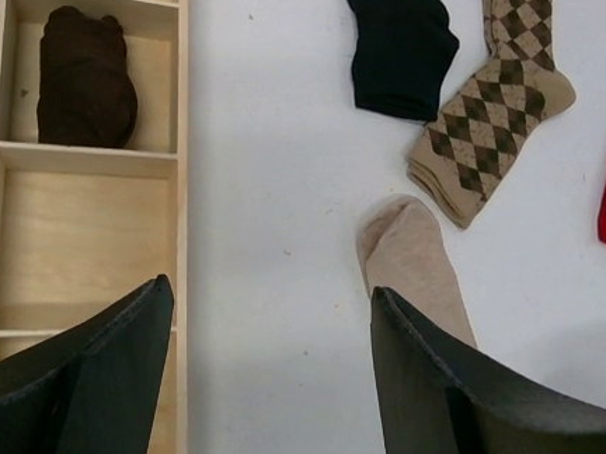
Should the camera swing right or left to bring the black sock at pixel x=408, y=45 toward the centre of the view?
Right.
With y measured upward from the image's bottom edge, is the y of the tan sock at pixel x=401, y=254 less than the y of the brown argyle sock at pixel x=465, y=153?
Yes.
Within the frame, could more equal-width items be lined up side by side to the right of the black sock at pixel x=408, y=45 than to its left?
No.
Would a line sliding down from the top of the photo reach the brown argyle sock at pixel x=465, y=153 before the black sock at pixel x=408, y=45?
No.
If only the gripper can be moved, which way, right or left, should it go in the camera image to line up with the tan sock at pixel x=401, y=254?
Right.
